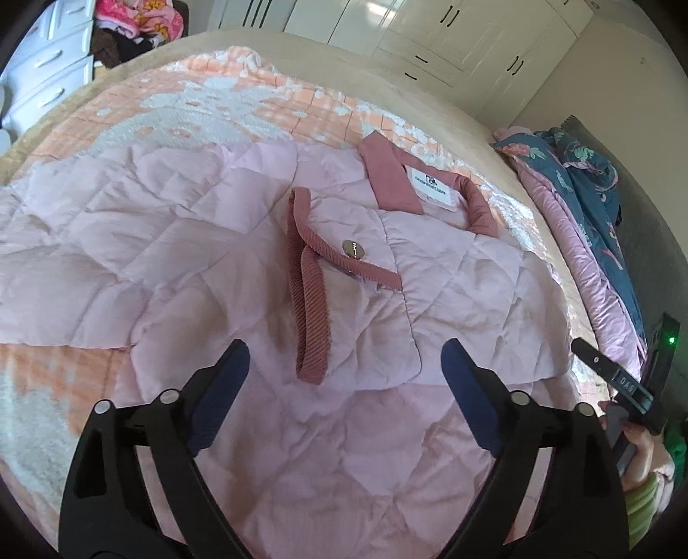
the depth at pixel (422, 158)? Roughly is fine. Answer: Pixel (422, 158) has a depth from the camera of 45 cm.
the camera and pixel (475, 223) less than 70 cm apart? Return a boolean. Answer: true
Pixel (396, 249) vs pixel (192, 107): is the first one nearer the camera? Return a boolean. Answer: true
